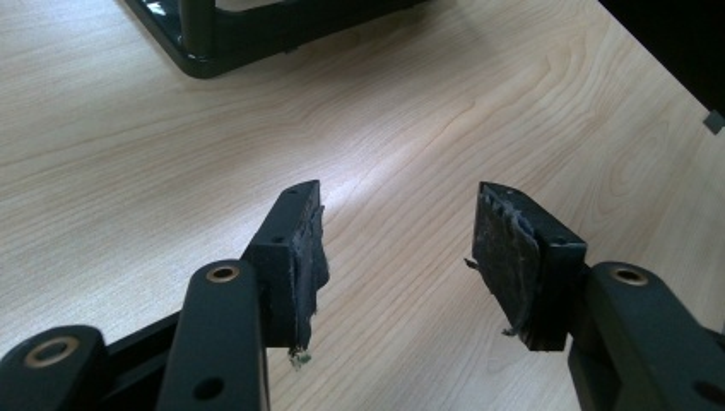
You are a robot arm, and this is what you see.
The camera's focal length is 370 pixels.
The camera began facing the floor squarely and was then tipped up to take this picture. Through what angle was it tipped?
Around 33 degrees
